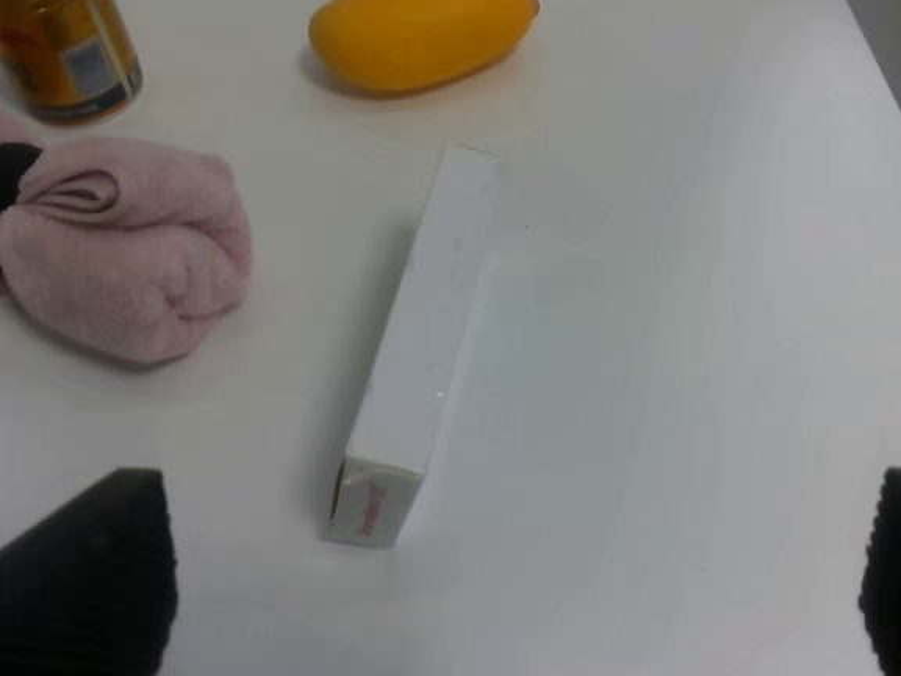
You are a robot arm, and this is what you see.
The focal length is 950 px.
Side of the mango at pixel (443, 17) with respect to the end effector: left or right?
left
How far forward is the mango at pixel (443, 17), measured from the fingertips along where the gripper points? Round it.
~17 in
